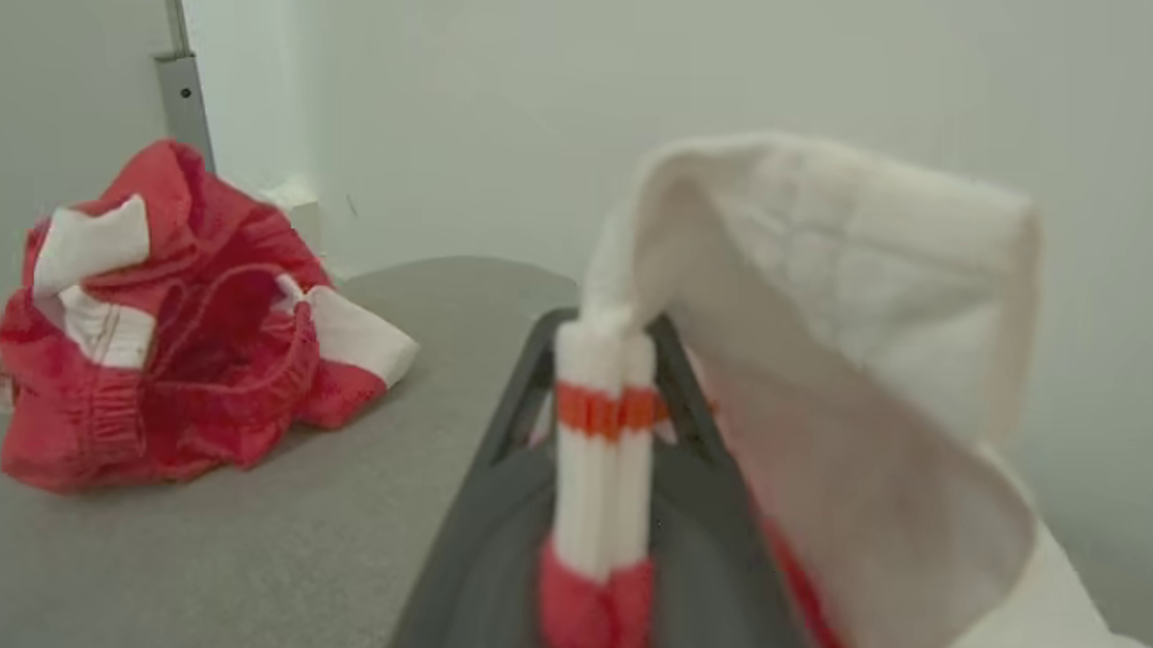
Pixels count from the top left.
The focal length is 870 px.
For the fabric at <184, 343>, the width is 12 centimetres.
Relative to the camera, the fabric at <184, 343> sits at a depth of 37 centimetres.
